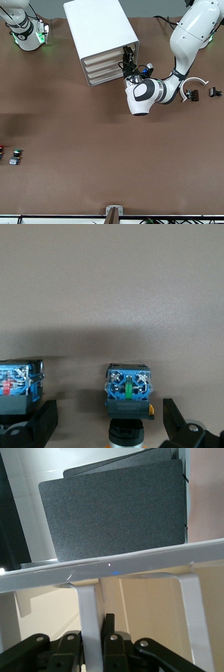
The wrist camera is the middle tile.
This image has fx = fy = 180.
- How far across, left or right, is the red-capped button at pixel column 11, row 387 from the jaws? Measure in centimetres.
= 7.5 left
